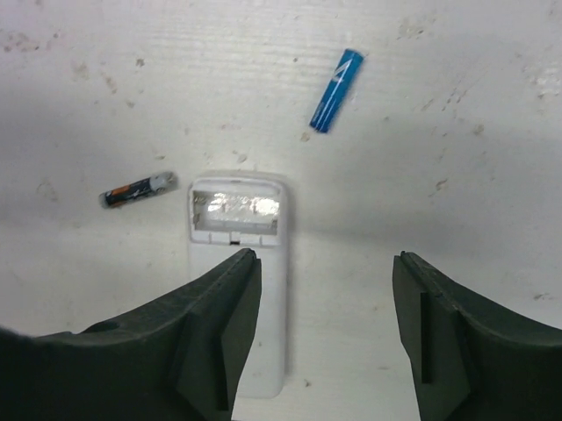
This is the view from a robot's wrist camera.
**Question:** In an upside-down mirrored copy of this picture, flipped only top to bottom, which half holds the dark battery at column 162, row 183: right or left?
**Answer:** left

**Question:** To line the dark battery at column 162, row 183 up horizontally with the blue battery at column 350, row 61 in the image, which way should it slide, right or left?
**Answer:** right

